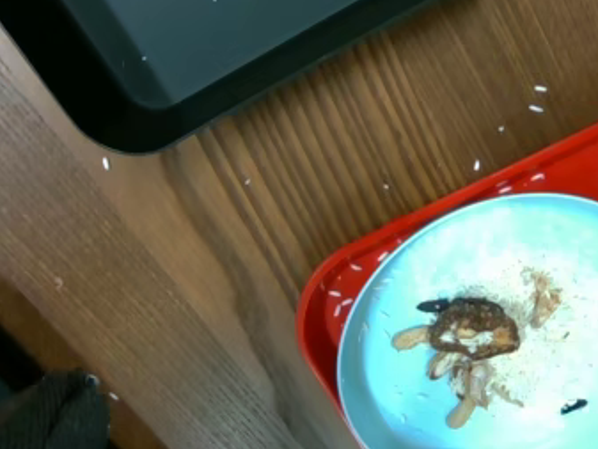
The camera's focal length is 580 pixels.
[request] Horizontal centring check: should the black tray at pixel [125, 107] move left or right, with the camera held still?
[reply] Right.
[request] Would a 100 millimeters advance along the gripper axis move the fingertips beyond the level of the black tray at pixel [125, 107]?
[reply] No.
